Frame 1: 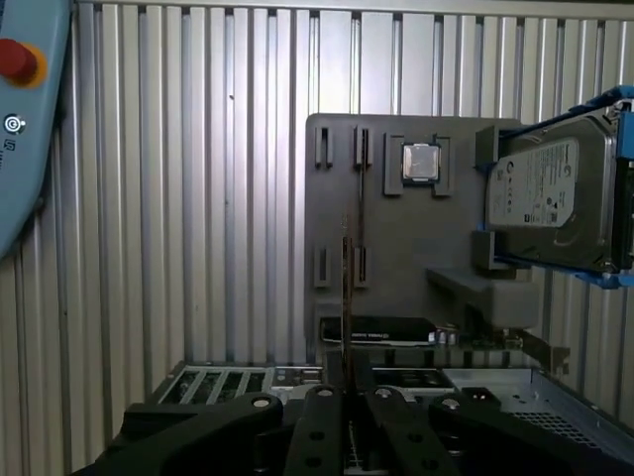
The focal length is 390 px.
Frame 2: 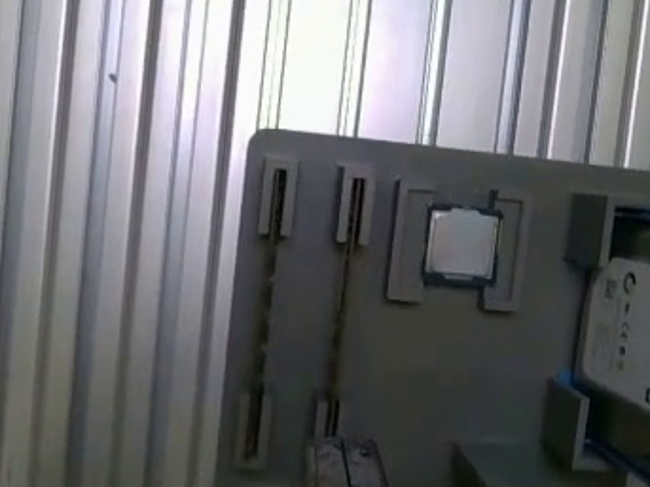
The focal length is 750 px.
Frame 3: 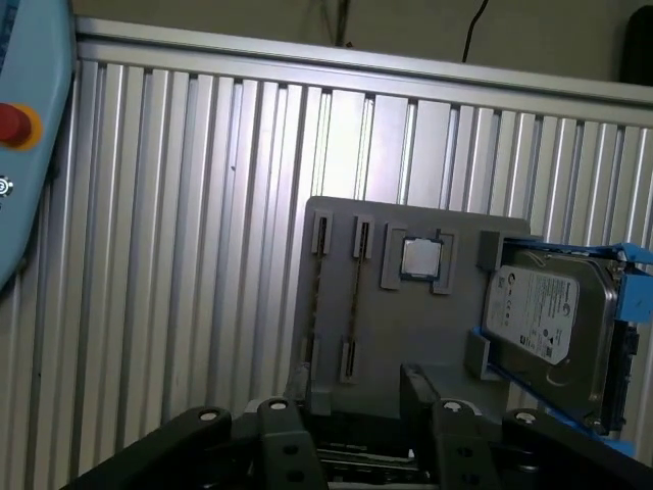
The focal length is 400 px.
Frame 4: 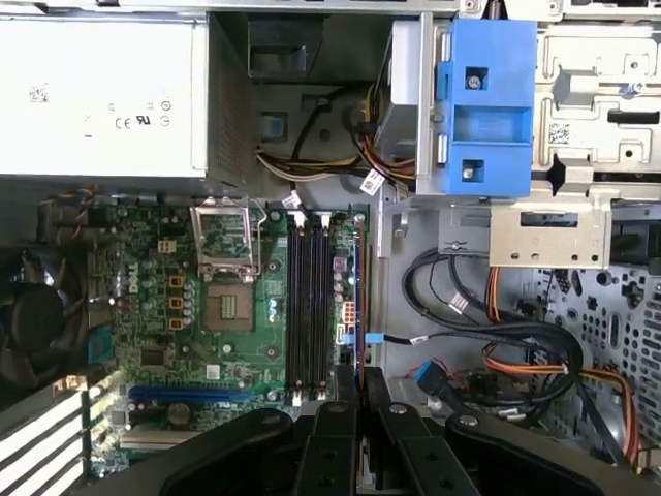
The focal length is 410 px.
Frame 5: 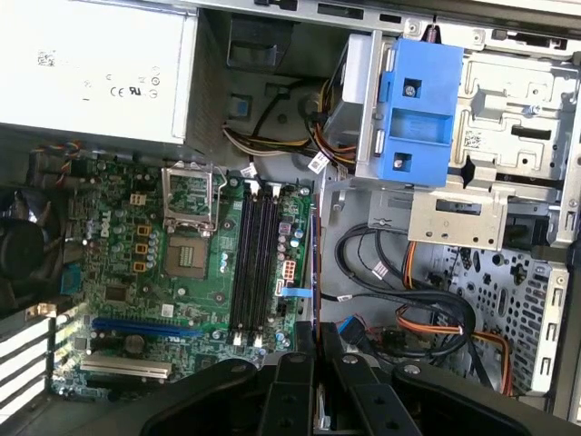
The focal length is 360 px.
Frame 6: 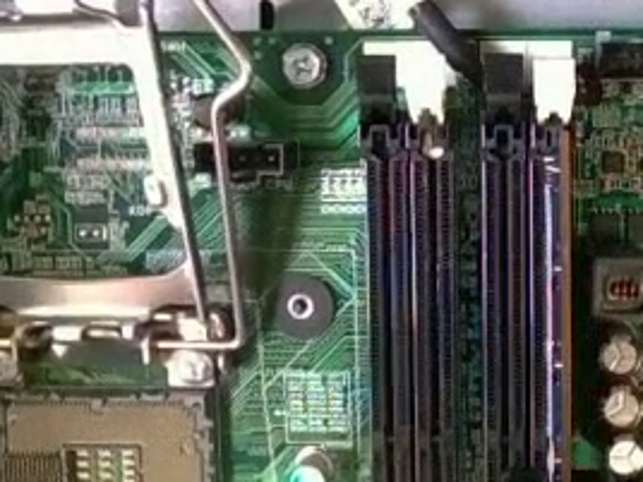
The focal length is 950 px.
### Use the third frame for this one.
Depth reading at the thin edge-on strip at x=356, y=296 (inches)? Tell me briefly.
Depth: 14.1 inches.

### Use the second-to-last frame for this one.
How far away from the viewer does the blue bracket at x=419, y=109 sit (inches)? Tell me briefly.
About 8.2 inches.

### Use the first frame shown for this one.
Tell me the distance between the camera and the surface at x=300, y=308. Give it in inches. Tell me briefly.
Approximately 14.9 inches.

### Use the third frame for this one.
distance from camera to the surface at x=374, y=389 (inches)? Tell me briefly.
14.6 inches, roughly.

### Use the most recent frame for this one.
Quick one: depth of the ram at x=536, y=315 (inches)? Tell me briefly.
The ram at x=536, y=315 sits about 6.1 inches away.

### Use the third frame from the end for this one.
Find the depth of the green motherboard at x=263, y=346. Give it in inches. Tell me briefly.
About 14.1 inches from the camera.

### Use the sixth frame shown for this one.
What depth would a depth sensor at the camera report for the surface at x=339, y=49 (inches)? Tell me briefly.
I'd say 6.7 inches.

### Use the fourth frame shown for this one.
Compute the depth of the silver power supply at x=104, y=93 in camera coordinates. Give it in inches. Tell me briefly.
About 8.0 inches from the camera.

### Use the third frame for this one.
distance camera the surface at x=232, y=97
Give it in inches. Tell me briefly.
Maybe 14.1 inches.

